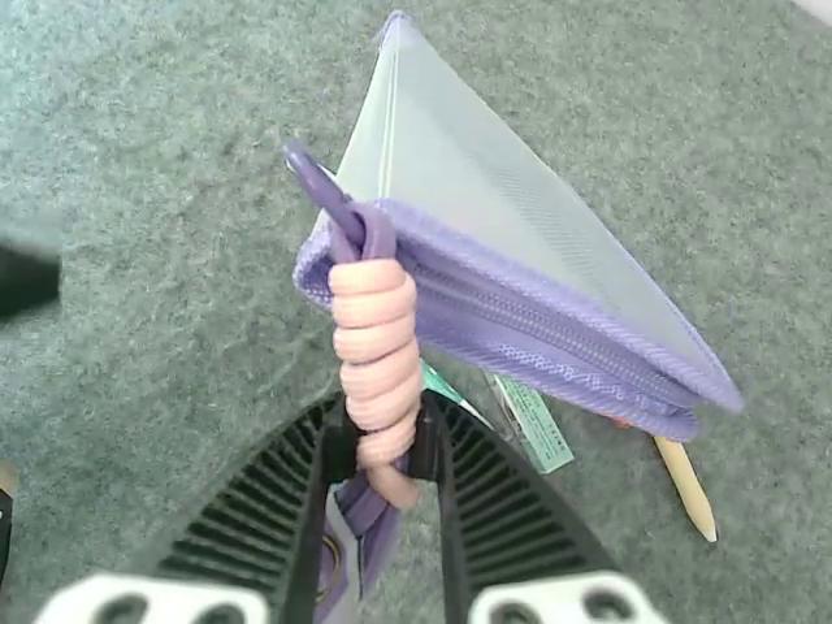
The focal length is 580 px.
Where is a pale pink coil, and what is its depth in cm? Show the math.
Position in the image: (373, 291)
Edges: (342, 386), (422, 381)
Size in pixels = sqrt((422 - 342)^2 + (386 - 381)^2) = 80 px
Actual size ≈ 1.6 cm
Distance from the camera = focal length * actual size / size in pixels = 580 * 1.6 / 80 = 11.6 cm
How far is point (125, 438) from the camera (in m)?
0.267
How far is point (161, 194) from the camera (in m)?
0.301
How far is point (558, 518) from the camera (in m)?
0.092
